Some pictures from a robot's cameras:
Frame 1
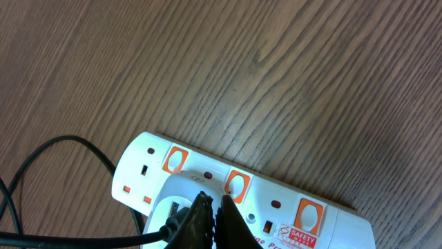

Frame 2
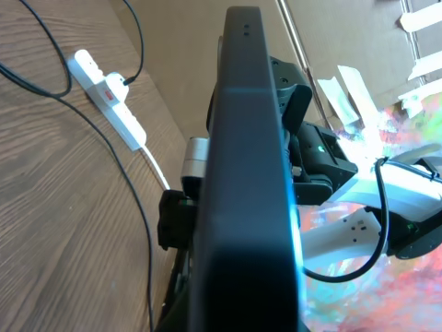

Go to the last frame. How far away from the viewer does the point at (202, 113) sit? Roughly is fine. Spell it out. Thirty-seven inches
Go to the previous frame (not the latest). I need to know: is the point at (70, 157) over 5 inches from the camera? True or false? True
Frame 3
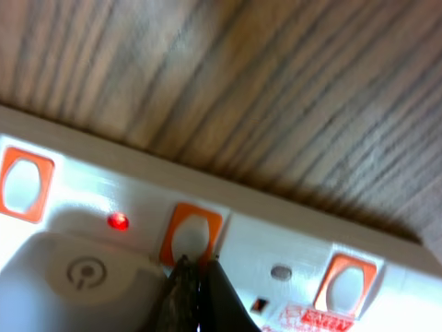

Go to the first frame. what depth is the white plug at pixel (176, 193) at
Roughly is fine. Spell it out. Six inches
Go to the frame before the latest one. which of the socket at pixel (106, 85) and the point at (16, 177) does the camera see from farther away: The socket at pixel (106, 85)
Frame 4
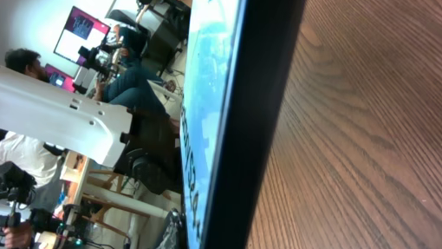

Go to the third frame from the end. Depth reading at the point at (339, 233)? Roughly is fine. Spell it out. Eighteen inches
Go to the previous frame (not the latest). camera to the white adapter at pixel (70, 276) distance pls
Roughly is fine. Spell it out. Three inches
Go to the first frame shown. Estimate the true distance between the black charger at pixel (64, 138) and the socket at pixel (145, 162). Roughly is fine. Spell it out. Five inches
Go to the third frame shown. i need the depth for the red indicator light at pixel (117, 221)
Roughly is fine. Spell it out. Four inches
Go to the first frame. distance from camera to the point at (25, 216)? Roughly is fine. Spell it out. Ten inches
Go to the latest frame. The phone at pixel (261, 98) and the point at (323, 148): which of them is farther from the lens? The point at (323, 148)
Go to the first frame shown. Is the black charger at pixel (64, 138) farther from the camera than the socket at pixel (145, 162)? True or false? True
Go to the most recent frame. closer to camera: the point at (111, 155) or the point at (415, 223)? The point at (415, 223)
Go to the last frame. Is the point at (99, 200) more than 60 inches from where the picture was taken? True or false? True
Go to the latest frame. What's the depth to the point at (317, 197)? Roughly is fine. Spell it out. Twelve inches
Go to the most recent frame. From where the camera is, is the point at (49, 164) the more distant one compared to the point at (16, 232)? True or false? True
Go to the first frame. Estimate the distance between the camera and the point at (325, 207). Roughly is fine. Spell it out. Six inches
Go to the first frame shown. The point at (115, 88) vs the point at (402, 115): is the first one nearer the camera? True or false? False
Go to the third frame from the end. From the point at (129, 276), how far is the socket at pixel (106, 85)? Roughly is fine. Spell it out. Thirteen inches
